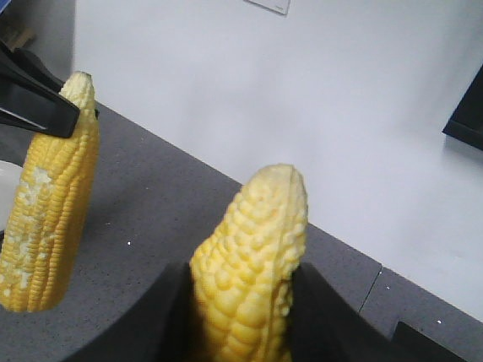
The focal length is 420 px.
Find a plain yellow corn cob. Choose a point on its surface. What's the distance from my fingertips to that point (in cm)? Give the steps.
Where the fingertips would meet: pixel (241, 294), depth ≈ 12.0 cm
Plain yellow corn cob: pixel (42, 234), depth ≈ 29.5 cm
Forward = object depth − fingertip depth = 29.5 − 12.0 = 17.5 cm
Right of the fingertips ≈ -14.0 cm
Down from the fingertips ≈ 0.0 cm
Total distance = √(forward² + right² + down²) = √(17.5² + (-14.0)² + 0.0²) = 22.4 cm
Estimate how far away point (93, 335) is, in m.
0.567
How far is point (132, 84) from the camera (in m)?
0.923
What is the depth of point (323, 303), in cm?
9.1
